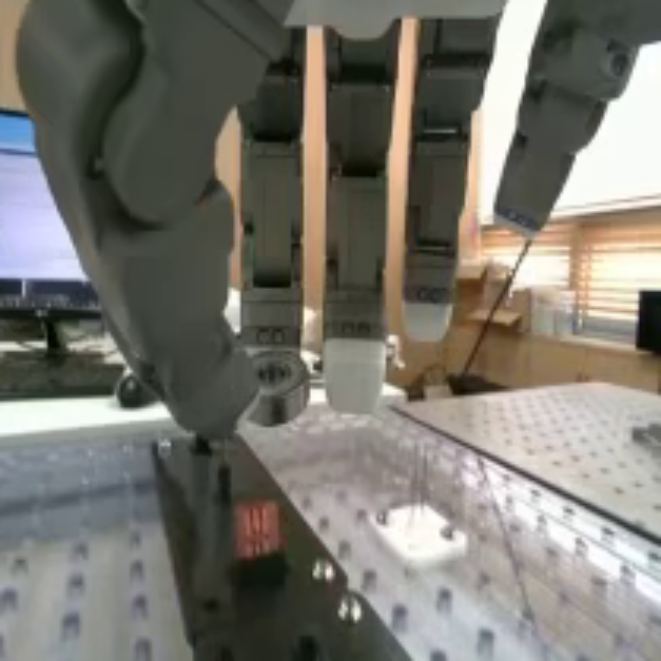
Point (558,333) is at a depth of 2664 millimetres.
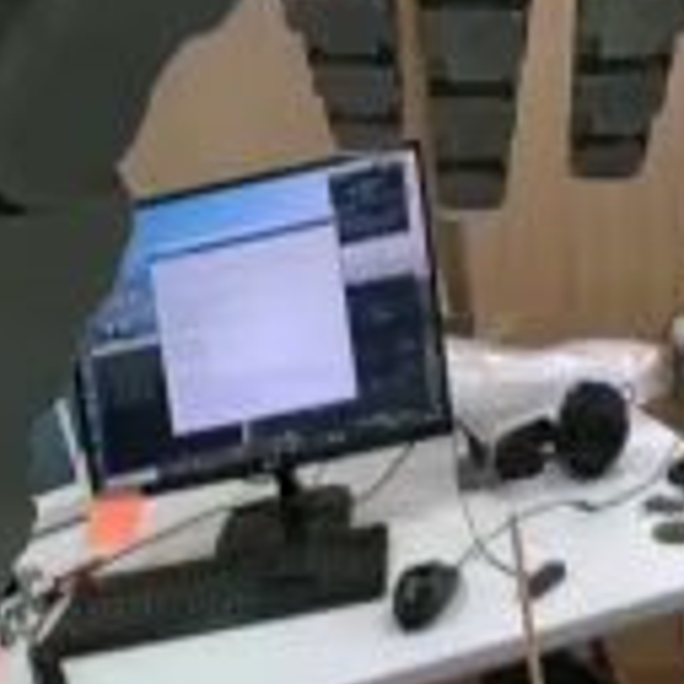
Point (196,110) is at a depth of 2675 millimetres.
